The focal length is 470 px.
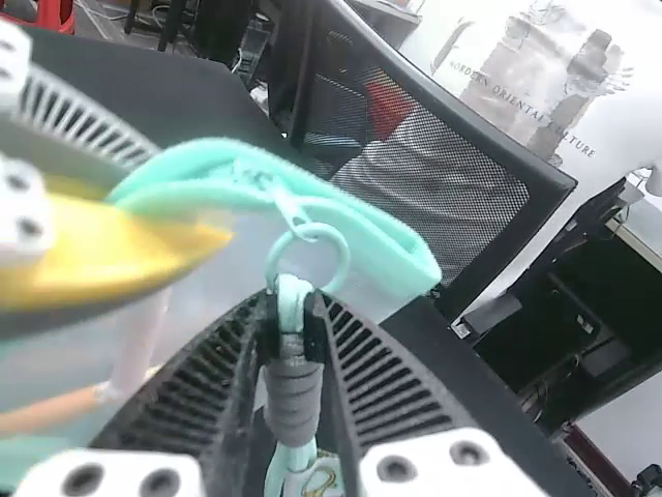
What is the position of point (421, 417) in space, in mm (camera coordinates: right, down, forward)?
(17, 30, 81)

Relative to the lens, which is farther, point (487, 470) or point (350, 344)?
point (350, 344)

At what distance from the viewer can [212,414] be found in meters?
0.08

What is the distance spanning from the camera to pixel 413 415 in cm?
8.2

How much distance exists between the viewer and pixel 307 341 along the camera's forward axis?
0.393 feet

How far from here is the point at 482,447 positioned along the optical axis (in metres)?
0.07

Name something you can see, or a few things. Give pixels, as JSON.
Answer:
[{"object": "ring", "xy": [305, 255]}]

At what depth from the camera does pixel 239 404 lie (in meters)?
0.09

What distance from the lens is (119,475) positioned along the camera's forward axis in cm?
6.6

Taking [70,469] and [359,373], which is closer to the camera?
[70,469]

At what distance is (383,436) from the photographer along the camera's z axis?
0.08 meters

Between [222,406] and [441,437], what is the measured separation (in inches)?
1.50

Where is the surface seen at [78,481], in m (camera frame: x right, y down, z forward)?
(-0.035, 0.034, 0.067)

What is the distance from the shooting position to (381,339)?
4.01 inches

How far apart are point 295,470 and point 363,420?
0.08m

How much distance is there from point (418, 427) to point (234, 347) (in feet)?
0.14

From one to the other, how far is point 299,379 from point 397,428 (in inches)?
2.09
